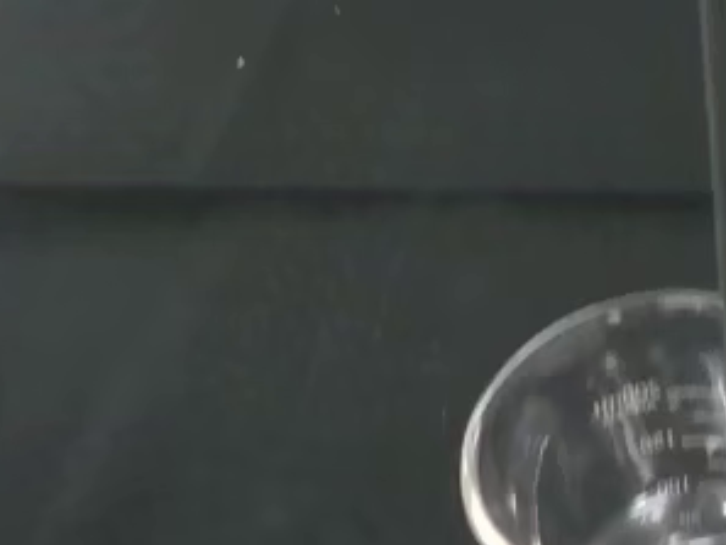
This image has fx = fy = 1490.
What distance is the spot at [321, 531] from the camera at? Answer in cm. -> 39.2 cm
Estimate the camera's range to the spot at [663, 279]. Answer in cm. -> 41.2 cm
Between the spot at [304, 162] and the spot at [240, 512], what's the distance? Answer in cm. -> 13.7 cm
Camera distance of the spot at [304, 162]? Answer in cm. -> 49.8 cm
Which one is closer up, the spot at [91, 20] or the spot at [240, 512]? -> the spot at [240, 512]
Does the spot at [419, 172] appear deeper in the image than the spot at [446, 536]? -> yes
